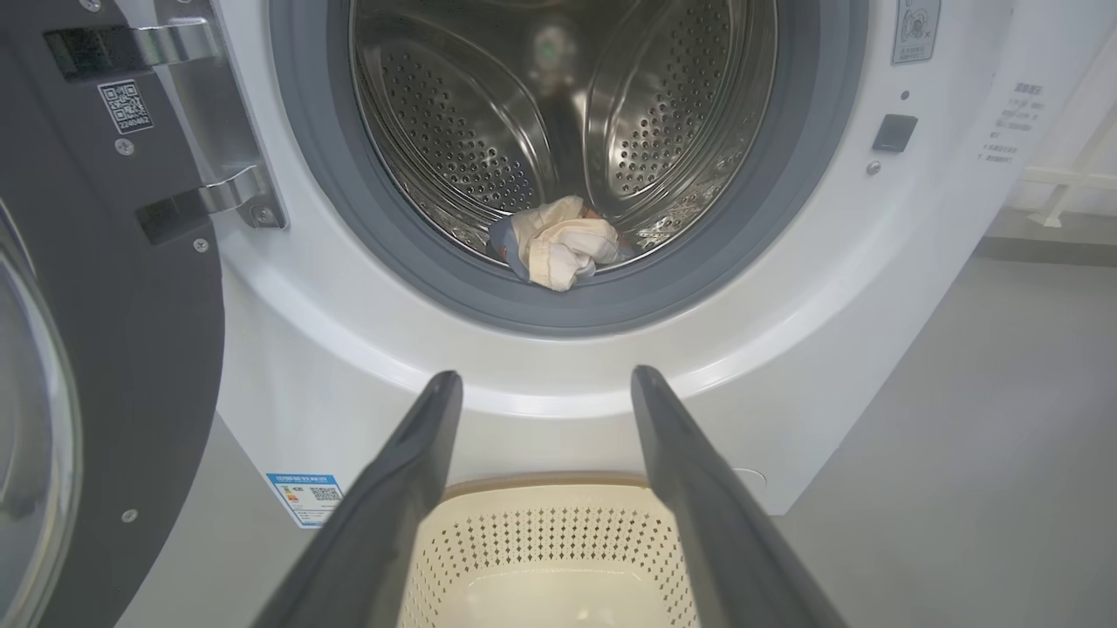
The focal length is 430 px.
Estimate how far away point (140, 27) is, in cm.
17.2
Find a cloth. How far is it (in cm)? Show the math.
Location: (552, 241)
Endpoints: (511, 267), (600, 217)
Size in the image = sqrt((600 - 511)**2 + (267 - 217)**2) = 102 px
Physical size ~ 9.1 cm
Distance = focal length * physical size / size in the image = 430 * 9.1 / 102 = 38.4 cm
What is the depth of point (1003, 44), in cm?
21.2
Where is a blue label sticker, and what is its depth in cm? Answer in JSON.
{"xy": [308, 491], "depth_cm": 42.2}
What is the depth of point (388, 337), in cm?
32.3
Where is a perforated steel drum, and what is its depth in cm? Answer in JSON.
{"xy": [665, 68], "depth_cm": 51.0}
